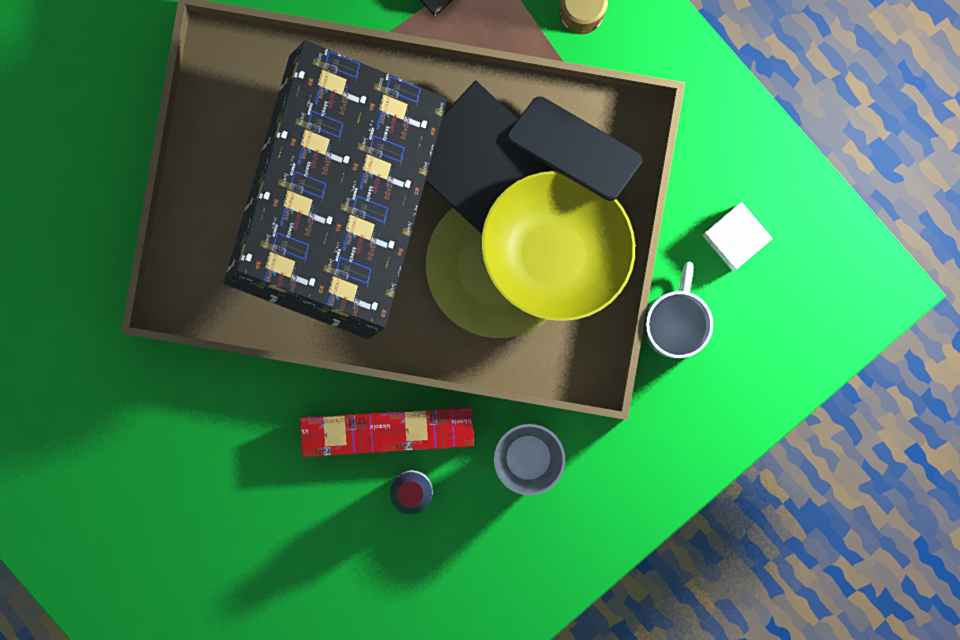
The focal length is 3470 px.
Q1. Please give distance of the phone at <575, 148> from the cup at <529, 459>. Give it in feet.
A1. About 1.2 feet

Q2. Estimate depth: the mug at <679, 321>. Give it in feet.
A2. About 13.5 feet

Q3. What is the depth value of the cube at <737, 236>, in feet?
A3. About 13.4 feet

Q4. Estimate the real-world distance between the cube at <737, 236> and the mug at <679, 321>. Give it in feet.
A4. About 0.4 feet

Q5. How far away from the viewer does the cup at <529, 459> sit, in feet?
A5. About 13.5 feet

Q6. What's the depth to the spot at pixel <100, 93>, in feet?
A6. About 13.5 feet

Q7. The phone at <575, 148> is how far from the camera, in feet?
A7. About 13.3 feet

